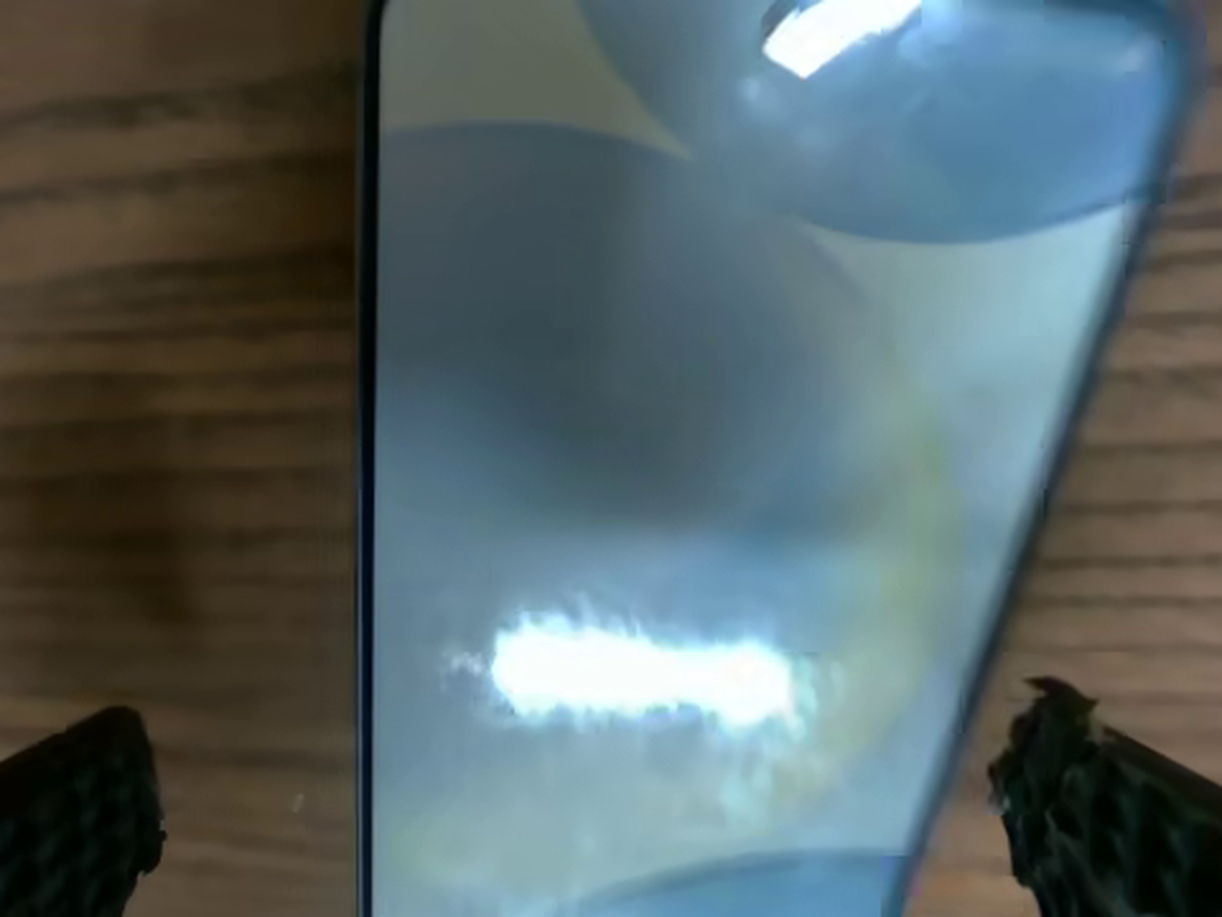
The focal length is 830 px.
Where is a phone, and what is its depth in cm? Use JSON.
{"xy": [754, 220], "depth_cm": 8.7}
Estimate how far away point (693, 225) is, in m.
0.088
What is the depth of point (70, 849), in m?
0.076
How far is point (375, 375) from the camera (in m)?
0.095
